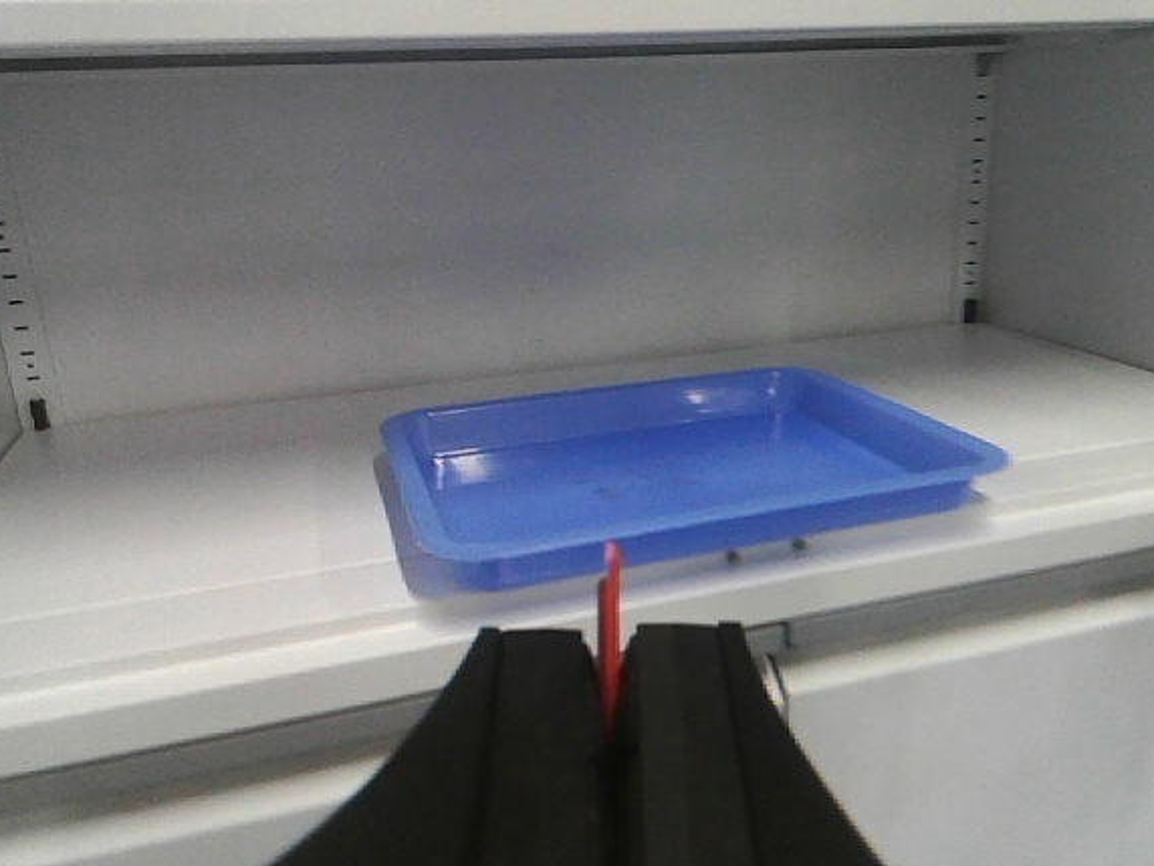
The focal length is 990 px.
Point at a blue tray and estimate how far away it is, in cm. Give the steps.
Pixel: (686, 465)
Edges: (405, 506), (952, 428)
Apparent span = √((952 − 405)² + (506 − 428)²) = 553 px
True span ≈ 32.7 cm
Distance = focal length × true span ÷ apparent span = 990 × 32.7 ÷ 553 = 58.5 cm
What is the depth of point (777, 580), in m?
0.50
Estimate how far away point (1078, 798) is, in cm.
61.1
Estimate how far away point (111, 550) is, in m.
0.56
